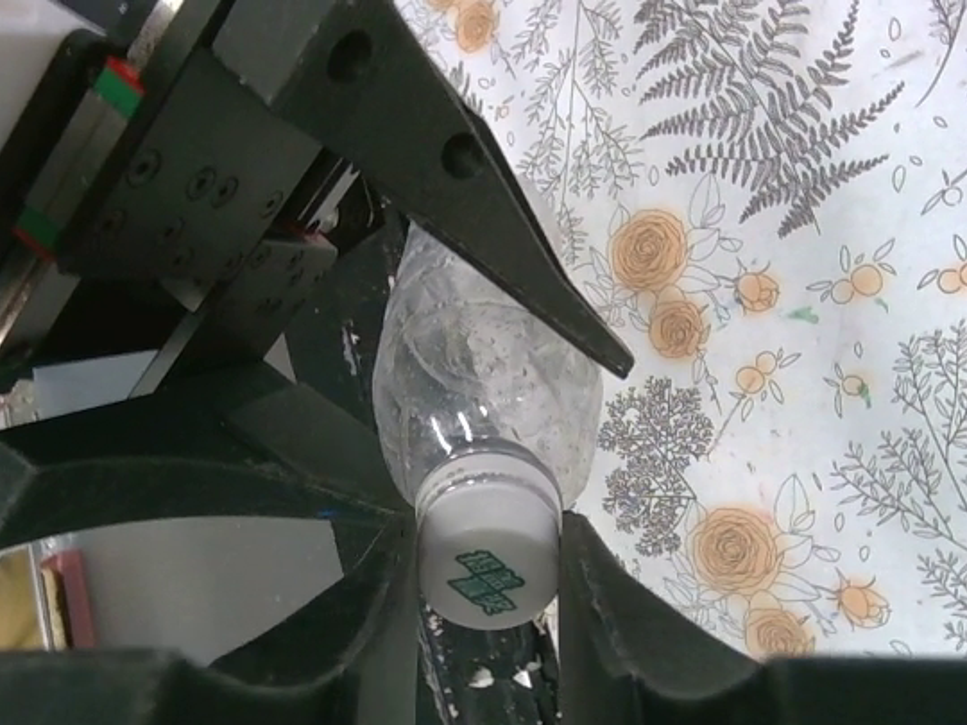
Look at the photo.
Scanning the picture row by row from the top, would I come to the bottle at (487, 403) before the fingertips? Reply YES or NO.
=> YES
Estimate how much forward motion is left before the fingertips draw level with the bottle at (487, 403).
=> 2.7 cm
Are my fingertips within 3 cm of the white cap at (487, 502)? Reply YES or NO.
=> YES
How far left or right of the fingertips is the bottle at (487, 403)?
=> left: 0.2 cm
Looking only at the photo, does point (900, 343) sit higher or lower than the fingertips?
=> higher
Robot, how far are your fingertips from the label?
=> 1.5 cm
